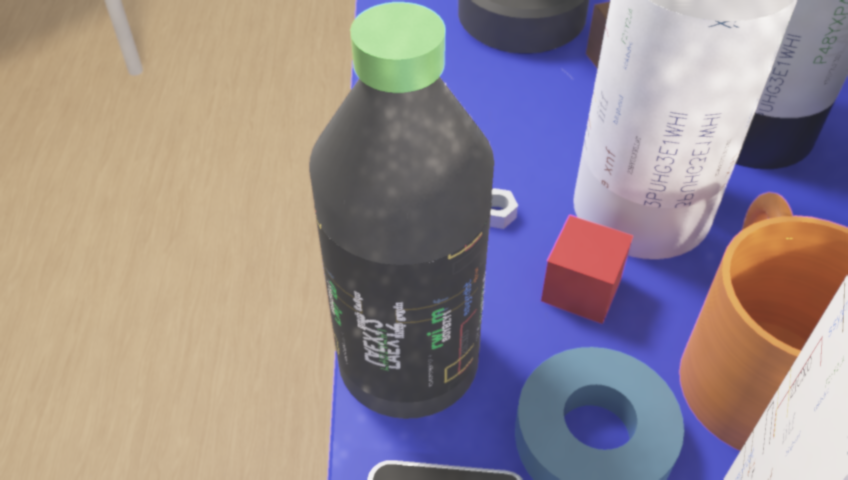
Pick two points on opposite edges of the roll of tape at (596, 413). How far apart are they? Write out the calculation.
Physical size ≈ 7.1 cm
Opposite edges: (517, 413), (680, 413)
Size in the image = 680 - 517 = 163 px
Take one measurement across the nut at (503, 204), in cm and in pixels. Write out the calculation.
Physical size ≈ 2.1 cm
Opposite edges: (502, 228), (505, 191)
Size in the image = √((505 - 502)² + (228 - 191)²) = 37 px
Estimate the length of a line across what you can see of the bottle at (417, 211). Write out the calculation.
Physical size ≈ 6.5 cm
Opposite edges: (314, 203), (490, 217)
Size in the image = √((490 - 314)² + (217 - 203)²) = 177 px
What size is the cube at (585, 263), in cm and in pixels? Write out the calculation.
Physical size ≈ 4.6 cm
Opposite edges: (568, 311), (600, 225)
Size in the image = √((600 - 568)² + (311 - 225)²) = 92 px
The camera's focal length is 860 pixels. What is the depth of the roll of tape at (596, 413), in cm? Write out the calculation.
Depth = focal length × physical size / size in the image = 860 × 7.1 / 163 = 37.5 cm
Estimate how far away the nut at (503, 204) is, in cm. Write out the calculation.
Depth = focal length × physical size / size in the image = 860 × 2.1 / 37 = 48.8 cm
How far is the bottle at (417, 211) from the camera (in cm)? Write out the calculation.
Depth = focal length × physical size / size in the image = 860 × 6.5 / 177 = 31.6 cm
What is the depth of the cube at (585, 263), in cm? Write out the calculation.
Depth = focal length × physical size / size in the image = 860 × 4.6 / 92 = 43.0 cm
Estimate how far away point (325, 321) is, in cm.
130.1
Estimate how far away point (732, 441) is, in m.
0.382
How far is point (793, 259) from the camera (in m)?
0.387
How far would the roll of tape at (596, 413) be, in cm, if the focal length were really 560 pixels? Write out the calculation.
Depth = focal length × physical size / size in the image = 560 × 7.1 / 163 = 24.4 cm
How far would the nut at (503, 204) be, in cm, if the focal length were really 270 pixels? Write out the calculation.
Depth = focal length × physical size / size in the image = 270 × 2.1 / 37 = 15.3 cm
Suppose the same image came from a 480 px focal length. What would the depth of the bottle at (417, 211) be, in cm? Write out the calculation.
Depth = focal length × physical size / size in the image = 480 × 6.5 / 177 = 17.6 cm
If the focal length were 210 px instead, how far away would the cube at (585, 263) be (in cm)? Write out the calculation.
Depth = focal length × physical size / size in the image = 210 × 4.6 / 92 = 10.5 cm
